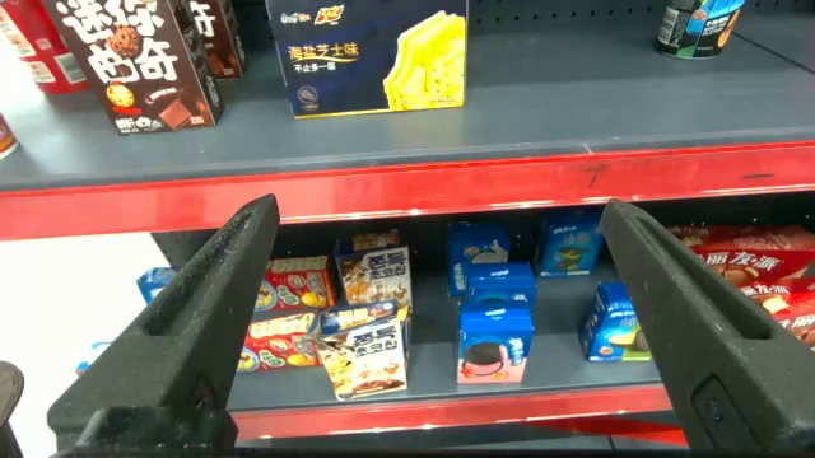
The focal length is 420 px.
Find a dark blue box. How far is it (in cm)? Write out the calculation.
Pixel: (371, 57)
Opposite edges: (279, 59), (466, 59)
Size in pixels = 466 − 279 = 187 px
Actual size ≈ 15.5 cm
Distance = focal length × actual size ÷ size in pixels = 420 × 15.5 ÷ 187 = 34.8 cm
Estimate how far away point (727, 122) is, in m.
0.357
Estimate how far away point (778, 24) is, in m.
0.517
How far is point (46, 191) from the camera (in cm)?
32.1
